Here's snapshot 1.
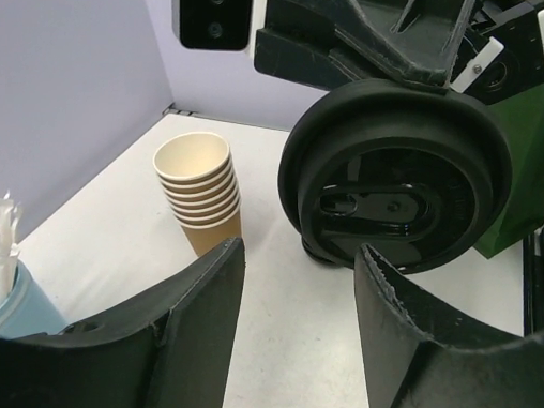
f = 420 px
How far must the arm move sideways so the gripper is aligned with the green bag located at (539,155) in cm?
Looks like 24.6 cm right.
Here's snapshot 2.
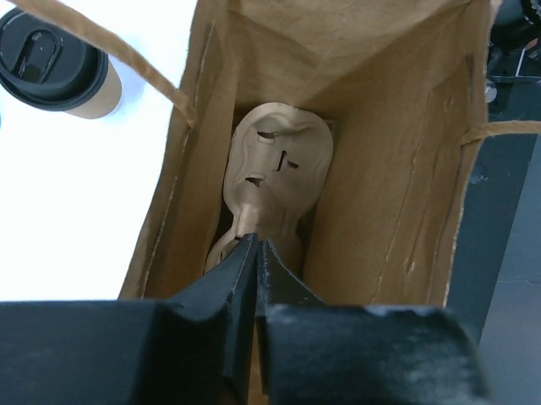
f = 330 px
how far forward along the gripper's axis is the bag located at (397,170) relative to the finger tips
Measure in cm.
It's 4.8 cm.
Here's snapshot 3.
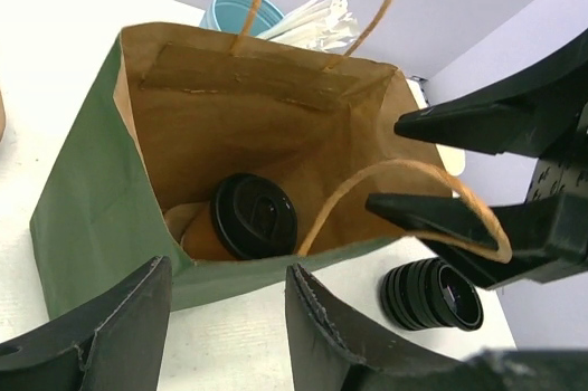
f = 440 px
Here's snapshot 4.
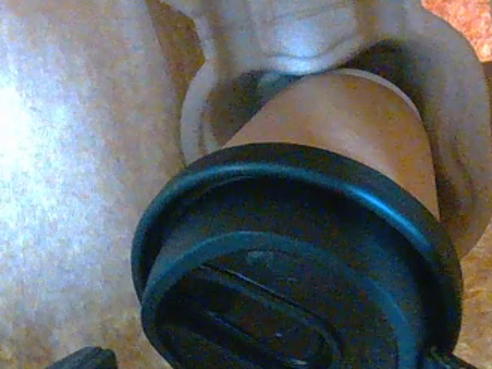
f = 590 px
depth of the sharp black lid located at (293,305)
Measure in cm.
That's 13.7 cm.
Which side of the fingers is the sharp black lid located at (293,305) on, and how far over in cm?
Roughly 0.9 cm right.
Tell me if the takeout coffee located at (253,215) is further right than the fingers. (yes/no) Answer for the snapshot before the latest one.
yes
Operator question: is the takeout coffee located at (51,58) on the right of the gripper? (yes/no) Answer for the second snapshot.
no
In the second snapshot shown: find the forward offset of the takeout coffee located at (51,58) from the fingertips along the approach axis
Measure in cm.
17.2 cm ahead.
